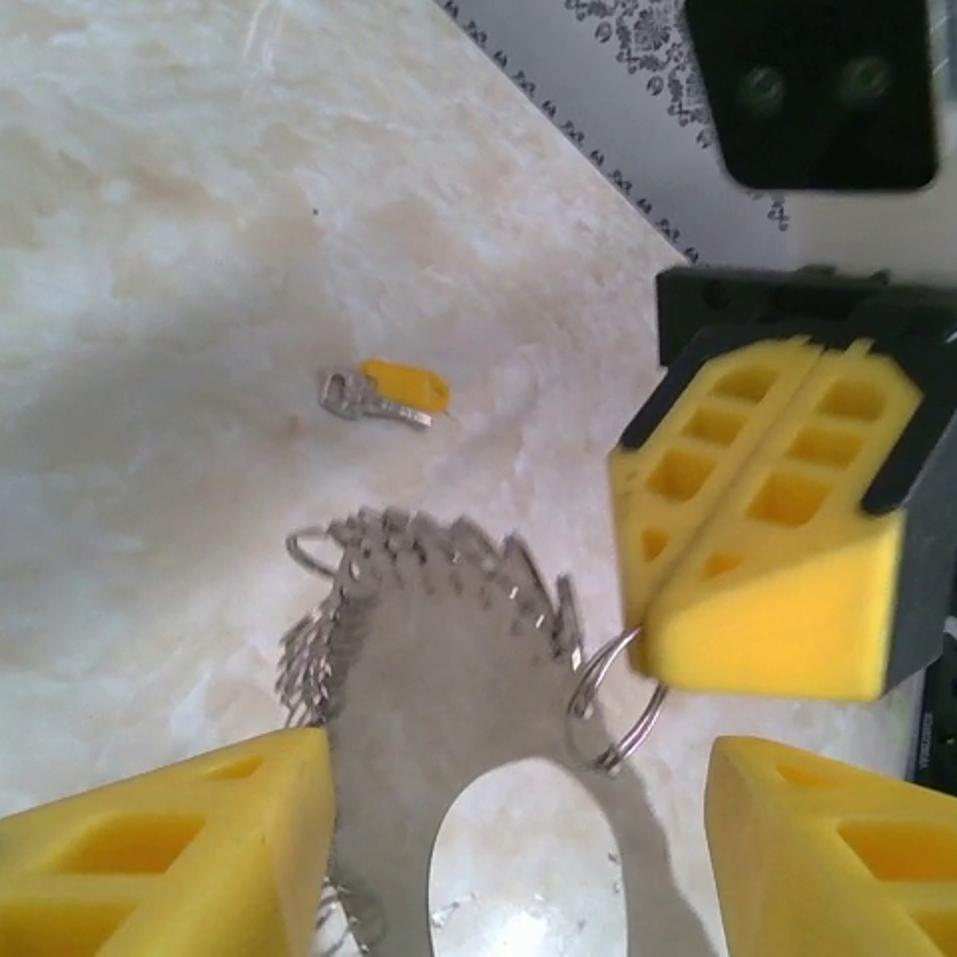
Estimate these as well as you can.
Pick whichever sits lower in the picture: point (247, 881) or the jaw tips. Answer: Point (247, 881)
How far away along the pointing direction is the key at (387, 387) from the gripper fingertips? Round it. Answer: About 11 in
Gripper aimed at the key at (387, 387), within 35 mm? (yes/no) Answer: No
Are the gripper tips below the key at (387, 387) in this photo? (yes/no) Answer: Yes
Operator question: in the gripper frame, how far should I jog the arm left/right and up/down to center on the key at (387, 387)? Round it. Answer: 2 in left and 2 in down
